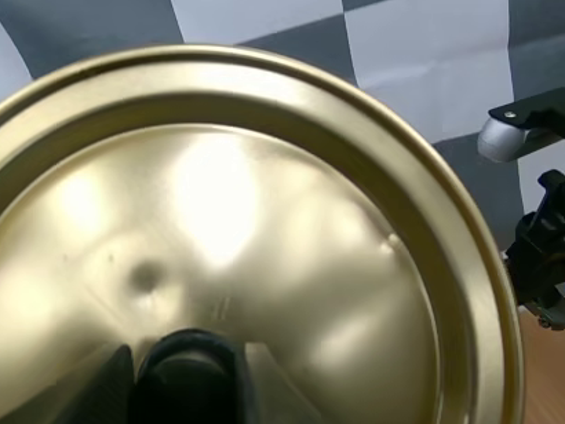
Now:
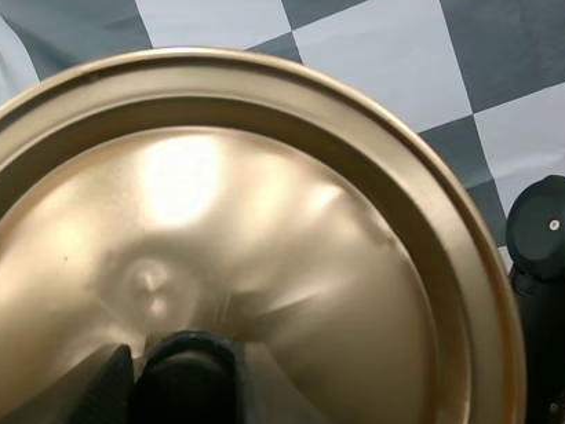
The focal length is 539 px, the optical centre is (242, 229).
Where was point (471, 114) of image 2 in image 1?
[342, 13]
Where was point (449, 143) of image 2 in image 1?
[315, 44]
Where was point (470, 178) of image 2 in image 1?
hidden
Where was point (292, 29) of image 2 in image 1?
out of view
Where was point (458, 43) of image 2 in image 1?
out of view
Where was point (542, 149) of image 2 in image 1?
[411, 59]
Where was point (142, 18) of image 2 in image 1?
out of view
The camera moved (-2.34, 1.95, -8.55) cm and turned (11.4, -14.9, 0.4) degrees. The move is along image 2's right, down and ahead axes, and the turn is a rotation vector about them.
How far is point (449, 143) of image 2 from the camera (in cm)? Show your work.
In image 1: (315, 44)
Lens distortion: small
Corrected for the turn = (315, 44) rotated by (-11.4, 14.9, -0.4) degrees = (458, 148)
Disparity in x = 458 - 449 = 9 px, too small to triangulate
Depth by eye ≈ 60.5 cm
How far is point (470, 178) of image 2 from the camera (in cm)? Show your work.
In image 1: hidden, so can't triangulate
Depth by eye ≈ 61.0 cm
